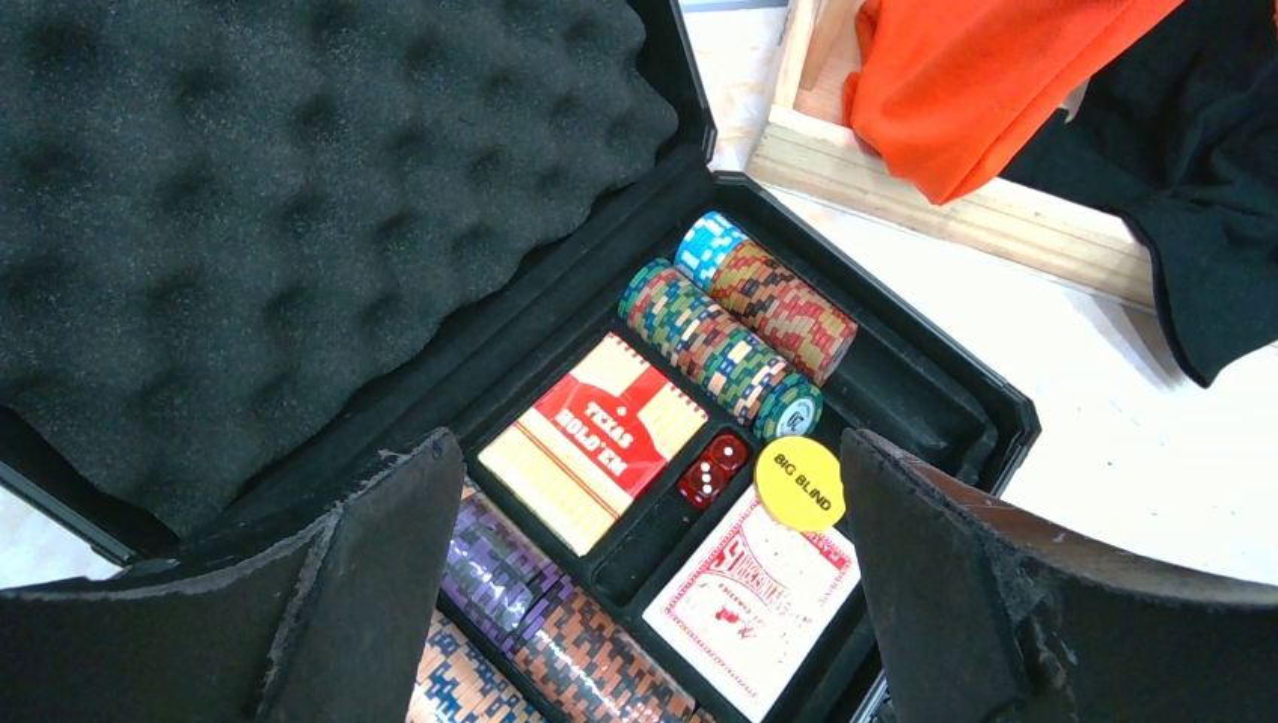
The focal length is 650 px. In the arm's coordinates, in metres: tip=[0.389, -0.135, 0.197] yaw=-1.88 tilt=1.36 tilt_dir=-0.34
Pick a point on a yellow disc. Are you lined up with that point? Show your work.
Yellow disc: at (796, 470)
Going straight down, the gripper lands at: (600, 574)
Error right in the picture ≈ 0.092 m
Error up in the picture ≈ 0.048 m
Picture right, in the arm's axes = (cos(yaw), sin(yaw)) = (cos(-1.88), sin(-1.88)) = (-0.304, -0.953)
Picture up, in the arm's axes = (-sin(yaw), cos(yaw)) = (0.953, -0.304)
Move = error right · picture right + error up · picture up = 0.092 · (-0.304, -0.953) + 0.048 · (0.953, -0.304) = (0.018, -0.102) m
Target = tip + move = (0.389, -0.135) + (0.018, -0.102) = (0.407, -0.237) m
Distance to move = √(0.018² + (-0.102)²) = 0.104 m
Lined up (within 0.02 m)? 0.104 ≥ 0.02, so no
